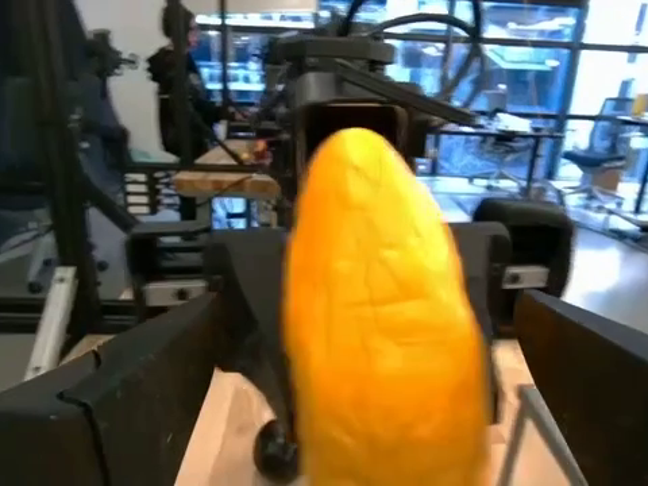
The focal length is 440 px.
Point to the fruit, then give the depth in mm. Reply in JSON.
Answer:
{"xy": [381, 324], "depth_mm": 94}

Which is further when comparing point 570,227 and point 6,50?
point 6,50

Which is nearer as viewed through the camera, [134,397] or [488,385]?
[134,397]

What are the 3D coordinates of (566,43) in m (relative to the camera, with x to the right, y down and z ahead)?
(2.461, -2.021, 4.344)

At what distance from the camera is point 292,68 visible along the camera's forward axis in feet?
0.738

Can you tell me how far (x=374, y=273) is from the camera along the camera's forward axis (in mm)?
97

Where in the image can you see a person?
(164, 111)

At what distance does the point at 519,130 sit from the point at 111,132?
3.838 m

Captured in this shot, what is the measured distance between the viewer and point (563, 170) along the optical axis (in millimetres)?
4530

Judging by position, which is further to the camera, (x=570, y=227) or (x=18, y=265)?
(x=18, y=265)

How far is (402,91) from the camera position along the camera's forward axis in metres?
0.180

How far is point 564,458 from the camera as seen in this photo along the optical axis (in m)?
0.283

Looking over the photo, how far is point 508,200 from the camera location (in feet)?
0.595

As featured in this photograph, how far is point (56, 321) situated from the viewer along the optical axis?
22.78 inches

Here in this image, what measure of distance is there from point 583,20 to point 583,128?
104.8cm

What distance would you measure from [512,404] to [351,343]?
0.507 metres

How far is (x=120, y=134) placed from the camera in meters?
1.739

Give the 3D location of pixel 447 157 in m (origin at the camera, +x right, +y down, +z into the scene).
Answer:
(1.345, -0.932, 4.741)

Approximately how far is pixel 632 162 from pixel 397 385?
16.245ft
